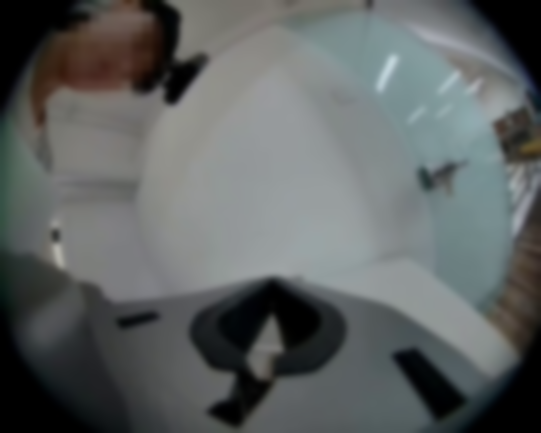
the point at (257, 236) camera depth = 577 mm
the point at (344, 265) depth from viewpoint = 453 mm
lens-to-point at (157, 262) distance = 1019 mm
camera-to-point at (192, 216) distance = 726 mm
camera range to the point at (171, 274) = 926 mm
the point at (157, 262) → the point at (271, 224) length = 1356 mm
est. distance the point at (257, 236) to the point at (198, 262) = 505 mm
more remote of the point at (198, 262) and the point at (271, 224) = The point at (198, 262)
